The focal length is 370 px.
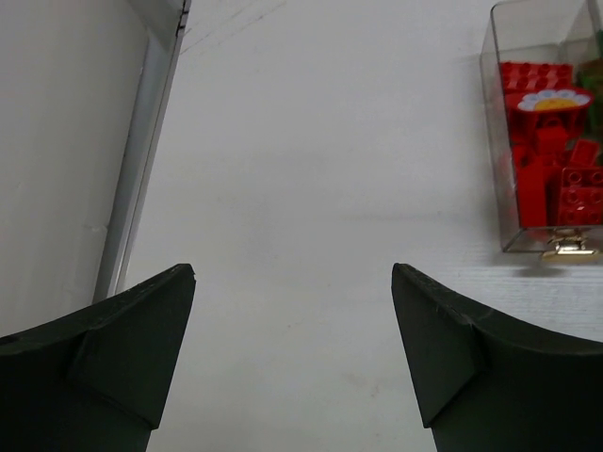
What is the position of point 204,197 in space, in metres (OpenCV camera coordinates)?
(-0.115, -0.039, 0.427)

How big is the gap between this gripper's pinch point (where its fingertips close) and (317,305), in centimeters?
21.2

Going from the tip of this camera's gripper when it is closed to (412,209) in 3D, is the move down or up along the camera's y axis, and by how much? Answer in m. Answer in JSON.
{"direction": "up", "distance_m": 0.038}

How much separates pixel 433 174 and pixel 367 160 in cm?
6.8

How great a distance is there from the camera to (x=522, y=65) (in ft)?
1.15

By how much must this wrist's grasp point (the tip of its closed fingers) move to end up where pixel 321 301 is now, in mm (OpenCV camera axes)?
(23, 51, 204)

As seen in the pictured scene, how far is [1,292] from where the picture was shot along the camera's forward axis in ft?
1.22

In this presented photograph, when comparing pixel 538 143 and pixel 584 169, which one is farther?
pixel 538 143

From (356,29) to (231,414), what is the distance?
45.1 centimetres

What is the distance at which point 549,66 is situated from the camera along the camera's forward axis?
342 millimetres

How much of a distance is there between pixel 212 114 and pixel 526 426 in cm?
46.7

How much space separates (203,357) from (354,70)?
358mm

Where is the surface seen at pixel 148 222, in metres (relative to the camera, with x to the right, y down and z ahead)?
(-0.185, -0.010, 0.436)

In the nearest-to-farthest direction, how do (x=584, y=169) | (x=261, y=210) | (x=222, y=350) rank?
(x=584, y=169) < (x=222, y=350) < (x=261, y=210)

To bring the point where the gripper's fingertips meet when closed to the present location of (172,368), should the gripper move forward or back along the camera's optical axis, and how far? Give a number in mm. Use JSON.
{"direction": "back", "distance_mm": 20}

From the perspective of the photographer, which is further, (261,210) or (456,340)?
(261,210)

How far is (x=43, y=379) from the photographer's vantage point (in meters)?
0.07

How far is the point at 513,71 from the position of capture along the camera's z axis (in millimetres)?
353

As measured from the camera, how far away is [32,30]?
1.338 feet

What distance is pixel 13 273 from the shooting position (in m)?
0.39

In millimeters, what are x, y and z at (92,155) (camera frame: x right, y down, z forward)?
(-286, -102, 494)

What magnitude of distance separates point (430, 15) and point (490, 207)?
24.8cm

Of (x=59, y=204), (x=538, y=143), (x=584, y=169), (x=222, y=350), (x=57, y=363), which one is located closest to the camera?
(x=57, y=363)

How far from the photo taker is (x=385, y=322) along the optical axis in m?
0.33

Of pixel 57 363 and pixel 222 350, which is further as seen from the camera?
pixel 222 350

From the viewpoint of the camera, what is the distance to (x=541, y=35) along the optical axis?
0.37 metres

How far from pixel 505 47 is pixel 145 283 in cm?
43.0
